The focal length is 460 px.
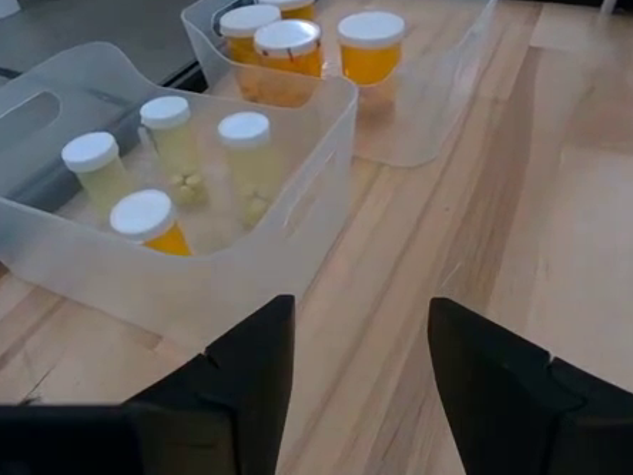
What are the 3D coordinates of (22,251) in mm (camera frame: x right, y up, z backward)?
(-144, -7, -229)

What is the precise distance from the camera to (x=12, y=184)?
276mm

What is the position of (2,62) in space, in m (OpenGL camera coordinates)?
(-1.689, 0.943, -2.514)

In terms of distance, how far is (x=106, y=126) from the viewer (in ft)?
1.06

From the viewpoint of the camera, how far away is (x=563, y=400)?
0.06 metres

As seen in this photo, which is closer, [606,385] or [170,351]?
[606,385]

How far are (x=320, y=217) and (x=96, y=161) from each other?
0.375ft

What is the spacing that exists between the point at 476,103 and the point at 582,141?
0.08m

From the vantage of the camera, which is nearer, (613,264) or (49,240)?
(49,240)

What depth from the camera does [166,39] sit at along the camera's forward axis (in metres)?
2.56

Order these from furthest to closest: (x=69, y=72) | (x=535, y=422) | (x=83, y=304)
(x=69, y=72) → (x=83, y=304) → (x=535, y=422)

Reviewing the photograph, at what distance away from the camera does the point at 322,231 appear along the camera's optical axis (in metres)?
0.24

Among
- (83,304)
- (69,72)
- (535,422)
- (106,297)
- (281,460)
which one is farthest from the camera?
(69,72)

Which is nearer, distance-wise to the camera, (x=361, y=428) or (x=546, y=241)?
(x=361, y=428)

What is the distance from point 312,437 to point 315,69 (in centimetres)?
23.1

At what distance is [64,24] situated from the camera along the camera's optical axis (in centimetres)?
284.7

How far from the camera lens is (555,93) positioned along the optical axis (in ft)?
1.21

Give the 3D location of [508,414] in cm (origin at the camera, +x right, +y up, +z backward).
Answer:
(2.9, -2.7, -7.0)

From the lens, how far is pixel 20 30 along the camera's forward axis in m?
2.82

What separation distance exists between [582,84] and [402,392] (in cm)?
31.7

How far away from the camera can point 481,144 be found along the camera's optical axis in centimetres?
32.6

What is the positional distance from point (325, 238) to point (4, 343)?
0.17 meters

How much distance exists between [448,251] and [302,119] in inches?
4.36
